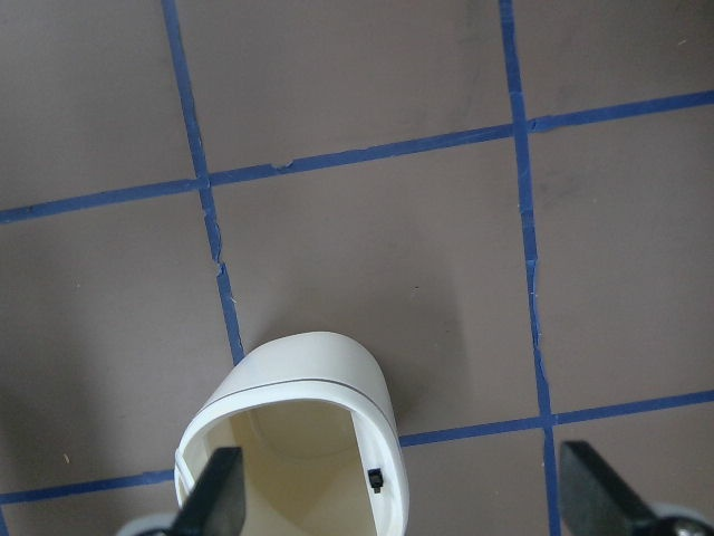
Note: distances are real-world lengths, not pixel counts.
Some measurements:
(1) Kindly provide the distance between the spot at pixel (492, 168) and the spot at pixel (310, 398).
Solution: 8.7 inches
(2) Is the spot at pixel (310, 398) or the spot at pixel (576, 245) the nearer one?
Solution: the spot at pixel (310, 398)
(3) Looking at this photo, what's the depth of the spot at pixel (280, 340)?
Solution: 16.0 inches
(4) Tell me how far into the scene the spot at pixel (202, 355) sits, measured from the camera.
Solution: 16.5 inches
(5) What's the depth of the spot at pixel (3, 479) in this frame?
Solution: 17.3 inches
